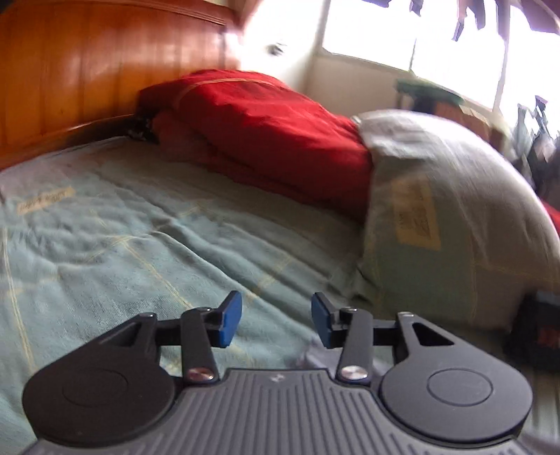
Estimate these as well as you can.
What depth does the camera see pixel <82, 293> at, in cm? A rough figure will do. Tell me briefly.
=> The distance between the lens and pixel <82, 293> is 19 cm.
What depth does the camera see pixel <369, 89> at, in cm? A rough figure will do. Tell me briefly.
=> The depth of pixel <369, 89> is 170 cm.
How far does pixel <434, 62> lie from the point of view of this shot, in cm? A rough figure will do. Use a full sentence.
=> From the look of it, pixel <434, 62> is 142 cm from the camera.
